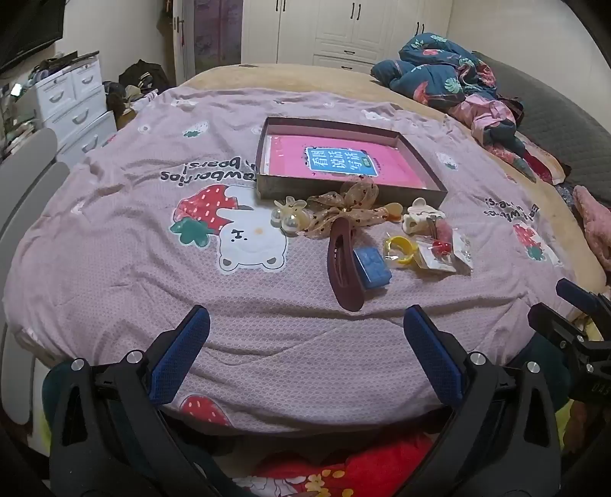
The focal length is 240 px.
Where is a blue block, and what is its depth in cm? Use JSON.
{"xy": [372, 268], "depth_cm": 23.0}
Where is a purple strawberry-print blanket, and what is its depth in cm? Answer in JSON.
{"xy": [134, 275], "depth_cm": 21.2}
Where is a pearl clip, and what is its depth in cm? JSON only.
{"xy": [288, 218], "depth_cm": 27.4}
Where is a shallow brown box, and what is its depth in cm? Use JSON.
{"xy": [267, 187], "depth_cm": 30.4}
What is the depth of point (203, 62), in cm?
245.7
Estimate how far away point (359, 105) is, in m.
0.632
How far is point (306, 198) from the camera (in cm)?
32.2
